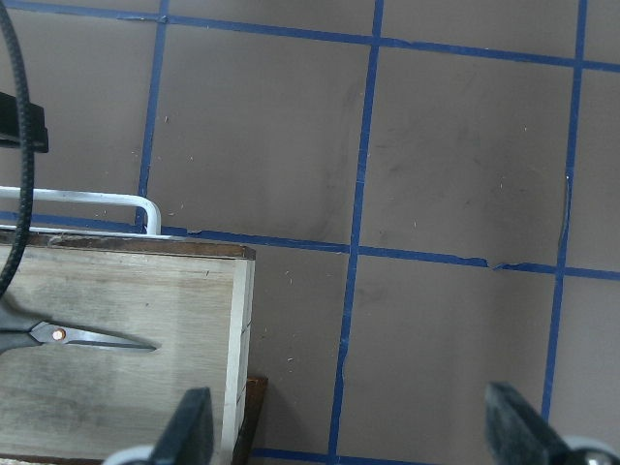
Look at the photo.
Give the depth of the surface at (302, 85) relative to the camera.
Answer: About 513 mm.
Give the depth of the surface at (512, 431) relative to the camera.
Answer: About 125 mm.
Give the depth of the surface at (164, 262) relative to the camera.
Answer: About 378 mm.
